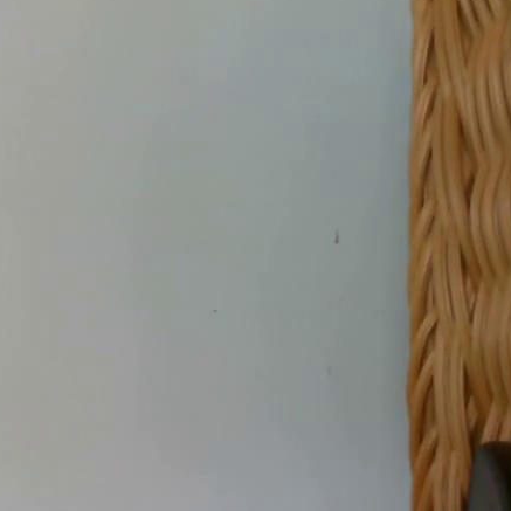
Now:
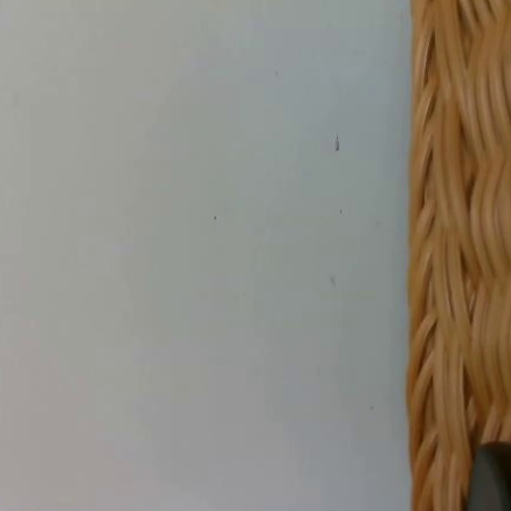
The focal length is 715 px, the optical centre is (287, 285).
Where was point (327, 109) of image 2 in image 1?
[332, 202]
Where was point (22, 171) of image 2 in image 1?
[33, 265]
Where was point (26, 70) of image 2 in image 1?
[42, 168]
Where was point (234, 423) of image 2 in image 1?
out of view
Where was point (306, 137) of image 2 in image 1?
[310, 229]
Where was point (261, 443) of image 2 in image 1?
out of view
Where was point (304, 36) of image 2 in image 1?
[312, 133]
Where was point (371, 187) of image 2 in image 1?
[371, 278]
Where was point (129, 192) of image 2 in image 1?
[135, 285]
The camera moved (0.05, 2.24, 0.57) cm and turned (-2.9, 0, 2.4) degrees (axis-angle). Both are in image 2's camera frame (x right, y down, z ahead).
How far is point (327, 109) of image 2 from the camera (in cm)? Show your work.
Match in image 1: (332, 202)
Lens distortion: small
Without the rotation = (332, 202) rotated by (2.9, 0, -2.4) degrees = (328, 163)
Parallax in y = 163 - 109 = 54 px
Pixels from centre = 163 - 285 = -122 px
Depth = (focal length × move down - pixels from centre × move ahead) / parallax = (715 × 2.24 - (-122) × 0.57) / 54 = (1601.6 - (-69.54)) / 54 = 1671.14 / 54 = 30.9 cm
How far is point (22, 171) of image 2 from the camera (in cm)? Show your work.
Match in image 1: (33, 265)
Lens distortion: small
Without the rotation = (33, 265) rotated by (2.9, 0, -2.4) degrees = (31, 239)
Parallax in y = 239 - 171 = 68 px
Pixels from centre = 239 - 285 = -46 px
Depth = (focal length × move down - pixels from centre × move ahead) / parallax = (715 × 2.24 - (-46) × 0.57) / 68 = (1601.6 - (-26.22)) / 68 = 1627.82 / 68 = 23.9 cm
